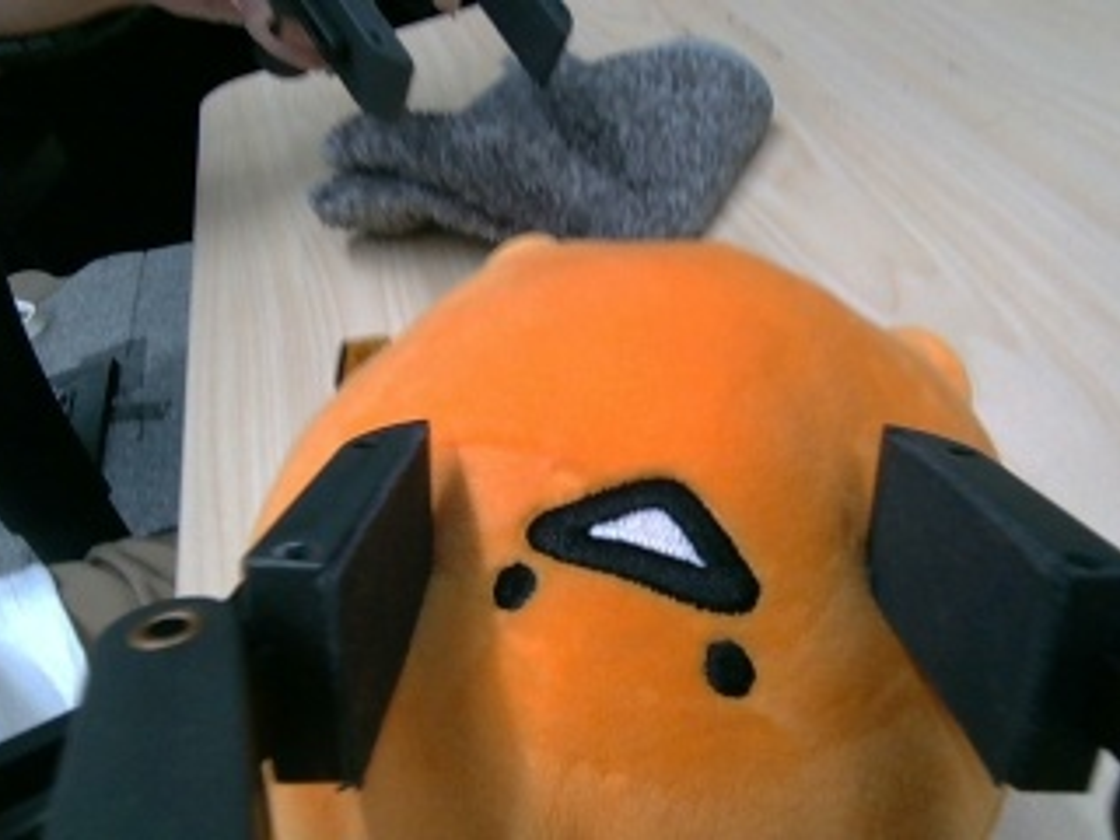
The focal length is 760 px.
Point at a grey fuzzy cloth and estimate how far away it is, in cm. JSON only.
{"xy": [488, 183], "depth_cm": 26.3}
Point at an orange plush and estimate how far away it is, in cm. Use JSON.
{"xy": [663, 687], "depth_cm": 8.6}
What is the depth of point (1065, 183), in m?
0.27
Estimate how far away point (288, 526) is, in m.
0.07
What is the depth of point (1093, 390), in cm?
21.4
